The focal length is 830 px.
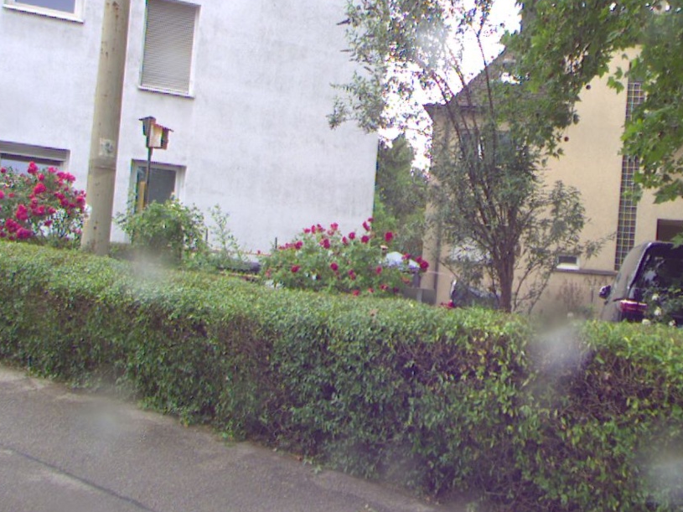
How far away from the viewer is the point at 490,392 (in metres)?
4.36

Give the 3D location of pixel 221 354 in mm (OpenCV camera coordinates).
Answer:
(-811, 651, 5735)

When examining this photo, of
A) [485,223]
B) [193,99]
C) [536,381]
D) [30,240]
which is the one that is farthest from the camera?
[193,99]

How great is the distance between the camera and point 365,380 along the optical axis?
16.4ft

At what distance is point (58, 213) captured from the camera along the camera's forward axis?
10.0 metres

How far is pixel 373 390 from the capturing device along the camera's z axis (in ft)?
15.9

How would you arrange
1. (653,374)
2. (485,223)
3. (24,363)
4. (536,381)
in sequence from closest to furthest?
(653,374), (536,381), (485,223), (24,363)

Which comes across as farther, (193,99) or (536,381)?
(193,99)

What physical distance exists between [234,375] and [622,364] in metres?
2.66

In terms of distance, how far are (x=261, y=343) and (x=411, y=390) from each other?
1228 millimetres

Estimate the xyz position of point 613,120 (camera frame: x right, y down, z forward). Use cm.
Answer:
(870, -417, 2589)

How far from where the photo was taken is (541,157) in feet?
24.1

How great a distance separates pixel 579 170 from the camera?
26.1 meters

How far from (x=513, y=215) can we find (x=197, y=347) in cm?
263

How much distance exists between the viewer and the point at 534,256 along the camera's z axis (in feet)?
23.2

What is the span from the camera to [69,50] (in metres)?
13.9

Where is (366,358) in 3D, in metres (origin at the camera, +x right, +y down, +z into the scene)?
(0.16, 0.58, 4.88)

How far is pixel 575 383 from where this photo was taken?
411cm

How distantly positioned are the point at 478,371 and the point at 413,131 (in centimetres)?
314

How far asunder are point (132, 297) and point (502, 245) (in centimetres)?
303

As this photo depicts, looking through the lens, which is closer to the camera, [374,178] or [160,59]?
[160,59]

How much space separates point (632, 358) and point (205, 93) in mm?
11714

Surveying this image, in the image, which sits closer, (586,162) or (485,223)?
(485,223)
